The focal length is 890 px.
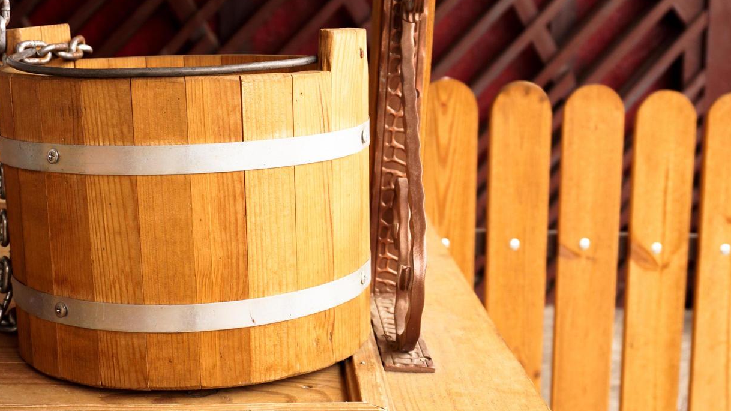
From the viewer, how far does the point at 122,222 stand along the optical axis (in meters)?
0.72

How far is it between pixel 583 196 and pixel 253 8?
1918 millimetres

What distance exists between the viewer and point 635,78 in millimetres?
3314

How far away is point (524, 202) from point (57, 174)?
1.05 m

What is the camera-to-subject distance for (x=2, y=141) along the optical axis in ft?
2.58

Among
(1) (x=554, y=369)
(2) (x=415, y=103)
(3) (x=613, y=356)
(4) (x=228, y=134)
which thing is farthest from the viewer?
(3) (x=613, y=356)

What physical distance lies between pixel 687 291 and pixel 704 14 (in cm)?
111

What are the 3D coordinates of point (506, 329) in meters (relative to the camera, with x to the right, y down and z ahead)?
(0.27, 0.23, 1.67)

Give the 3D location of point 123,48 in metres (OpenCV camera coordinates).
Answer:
(-0.86, -0.55, 3.17)

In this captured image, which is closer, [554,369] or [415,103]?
[415,103]

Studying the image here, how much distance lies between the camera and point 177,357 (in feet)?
2.45

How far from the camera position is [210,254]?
73 cm

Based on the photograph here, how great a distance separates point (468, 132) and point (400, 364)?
34.1 inches

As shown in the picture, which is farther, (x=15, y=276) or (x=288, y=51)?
(x=288, y=51)

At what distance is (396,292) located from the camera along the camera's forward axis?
87 cm

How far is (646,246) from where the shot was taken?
159cm

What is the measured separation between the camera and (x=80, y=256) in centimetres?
74

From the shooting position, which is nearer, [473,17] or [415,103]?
[415,103]

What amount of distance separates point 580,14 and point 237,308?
2836 millimetres

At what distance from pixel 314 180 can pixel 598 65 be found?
271 cm

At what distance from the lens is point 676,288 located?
5.26 feet

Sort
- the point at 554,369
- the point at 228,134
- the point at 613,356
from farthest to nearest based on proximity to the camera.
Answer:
the point at 613,356
the point at 554,369
the point at 228,134

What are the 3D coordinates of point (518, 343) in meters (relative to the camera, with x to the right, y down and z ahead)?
(0.29, 0.26, 1.67)
